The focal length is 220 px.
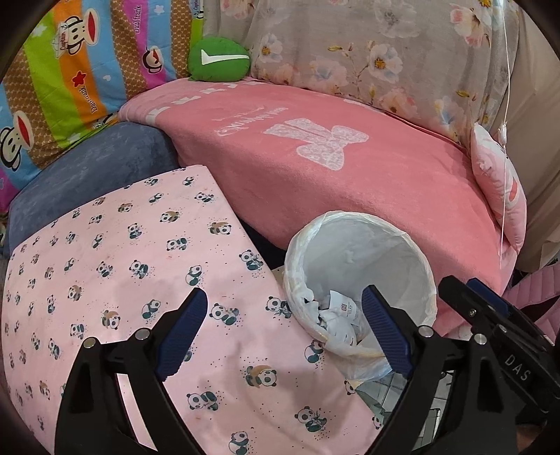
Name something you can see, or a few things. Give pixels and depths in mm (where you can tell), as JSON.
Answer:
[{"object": "thin white cord", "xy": [507, 104]}, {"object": "green round pillow", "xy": [219, 60], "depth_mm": 827}, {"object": "pink pillow", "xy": [501, 189]}, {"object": "blue cushion", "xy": [95, 172]}, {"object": "panda-print cushion", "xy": [116, 266], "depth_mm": 255}, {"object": "white plastic bag", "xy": [392, 242], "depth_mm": 360}]

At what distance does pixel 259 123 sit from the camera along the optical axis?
1.697 ft

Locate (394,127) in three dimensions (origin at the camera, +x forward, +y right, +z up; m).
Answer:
(0.657, 0.402, 0.377)

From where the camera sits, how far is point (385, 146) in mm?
529

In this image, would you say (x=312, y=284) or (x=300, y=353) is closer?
(x=300, y=353)

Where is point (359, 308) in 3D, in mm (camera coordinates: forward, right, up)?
(478, 181, -191)

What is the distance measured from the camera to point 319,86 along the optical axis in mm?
852

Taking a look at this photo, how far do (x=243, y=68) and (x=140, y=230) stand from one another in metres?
1.06

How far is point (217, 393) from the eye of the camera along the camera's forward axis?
6.95 inches

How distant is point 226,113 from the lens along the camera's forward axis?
56.0cm

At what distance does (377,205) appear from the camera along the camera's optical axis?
0.36m

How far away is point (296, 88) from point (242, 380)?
1.11m

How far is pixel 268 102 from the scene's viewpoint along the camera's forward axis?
2.191 feet

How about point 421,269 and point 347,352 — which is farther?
point 421,269

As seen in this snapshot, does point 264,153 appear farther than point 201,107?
No

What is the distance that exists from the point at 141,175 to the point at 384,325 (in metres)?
0.77

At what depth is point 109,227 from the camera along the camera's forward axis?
11.76 inches

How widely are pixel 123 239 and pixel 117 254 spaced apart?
31mm
